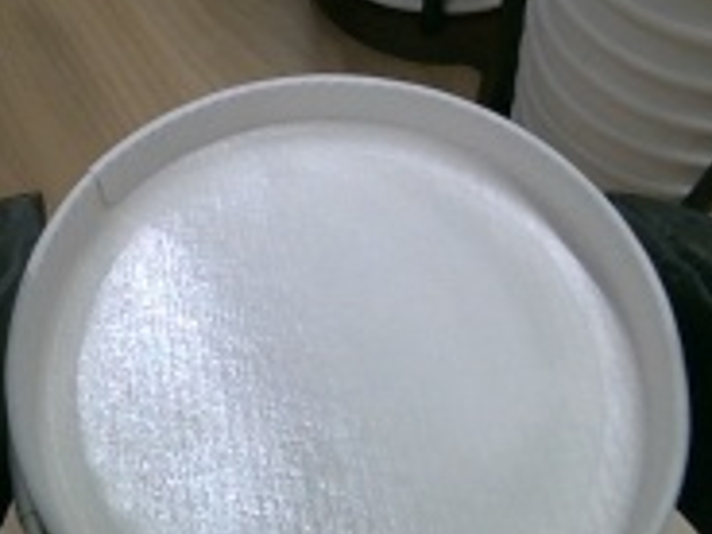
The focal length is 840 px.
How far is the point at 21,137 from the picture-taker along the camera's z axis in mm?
285

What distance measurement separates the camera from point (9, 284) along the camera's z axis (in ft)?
0.252

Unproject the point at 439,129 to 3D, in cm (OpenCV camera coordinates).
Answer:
(0.9, -1.5, 9.1)

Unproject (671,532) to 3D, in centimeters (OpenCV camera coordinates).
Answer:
(7.7, 6.5, 22.4)

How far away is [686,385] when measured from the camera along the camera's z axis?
8.0 centimetres

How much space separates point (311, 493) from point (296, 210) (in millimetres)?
28

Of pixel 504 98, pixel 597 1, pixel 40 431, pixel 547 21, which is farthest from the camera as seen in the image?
pixel 504 98

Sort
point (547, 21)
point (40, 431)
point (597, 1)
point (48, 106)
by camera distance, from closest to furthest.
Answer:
1. point (40, 431)
2. point (597, 1)
3. point (547, 21)
4. point (48, 106)

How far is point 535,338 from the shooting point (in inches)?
3.29

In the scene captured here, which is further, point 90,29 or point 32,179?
point 90,29

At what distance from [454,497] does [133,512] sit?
28 mm

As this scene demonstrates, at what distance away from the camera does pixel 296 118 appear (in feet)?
0.294

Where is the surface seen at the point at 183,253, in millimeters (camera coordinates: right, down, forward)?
(-17, -1, 84)

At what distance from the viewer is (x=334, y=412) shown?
78 mm

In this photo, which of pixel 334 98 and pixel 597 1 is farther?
pixel 597 1

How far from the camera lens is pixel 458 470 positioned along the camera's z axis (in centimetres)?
7.7

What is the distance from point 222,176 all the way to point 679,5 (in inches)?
4.37

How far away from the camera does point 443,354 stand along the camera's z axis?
8.2 centimetres

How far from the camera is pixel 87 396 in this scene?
0.250 ft

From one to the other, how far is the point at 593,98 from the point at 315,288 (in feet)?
0.450

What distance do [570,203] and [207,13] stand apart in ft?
0.798

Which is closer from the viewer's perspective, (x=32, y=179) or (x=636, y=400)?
(x=636, y=400)

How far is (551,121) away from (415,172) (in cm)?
14.2
